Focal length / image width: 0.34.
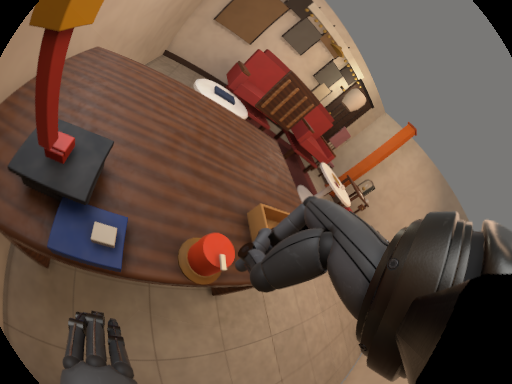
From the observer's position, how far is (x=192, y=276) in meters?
0.280

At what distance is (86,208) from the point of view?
0.182 m

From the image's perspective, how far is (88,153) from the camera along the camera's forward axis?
0.192m

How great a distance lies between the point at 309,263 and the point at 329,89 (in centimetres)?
521.0

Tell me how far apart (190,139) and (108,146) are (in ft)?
0.991

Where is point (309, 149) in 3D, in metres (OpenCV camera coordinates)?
(1.046, -0.831, 3.233)

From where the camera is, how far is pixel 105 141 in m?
0.227

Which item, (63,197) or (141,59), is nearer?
(63,197)

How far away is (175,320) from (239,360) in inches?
20.89

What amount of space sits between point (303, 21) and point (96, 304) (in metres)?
5.041

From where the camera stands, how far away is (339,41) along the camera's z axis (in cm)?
276.6

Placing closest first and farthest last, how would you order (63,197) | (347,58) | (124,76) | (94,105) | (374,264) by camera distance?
(374,264) < (63,197) < (94,105) < (124,76) < (347,58)

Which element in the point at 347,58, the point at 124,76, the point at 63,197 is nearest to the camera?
the point at 63,197

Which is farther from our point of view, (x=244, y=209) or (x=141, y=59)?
(x=141, y=59)

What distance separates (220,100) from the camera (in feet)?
5.064

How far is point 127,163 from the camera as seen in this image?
31.0cm

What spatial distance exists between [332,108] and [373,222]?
11.951 ft

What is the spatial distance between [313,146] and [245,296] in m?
2.887

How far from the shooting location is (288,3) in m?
2.030

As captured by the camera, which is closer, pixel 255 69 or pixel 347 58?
pixel 255 69

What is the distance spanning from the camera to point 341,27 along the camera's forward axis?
2.520 metres

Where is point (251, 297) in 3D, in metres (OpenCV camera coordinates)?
(-0.035, 0.824, 1.192)

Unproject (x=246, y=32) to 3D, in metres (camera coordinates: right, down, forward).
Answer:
(-0.198, -3.321, 2.552)
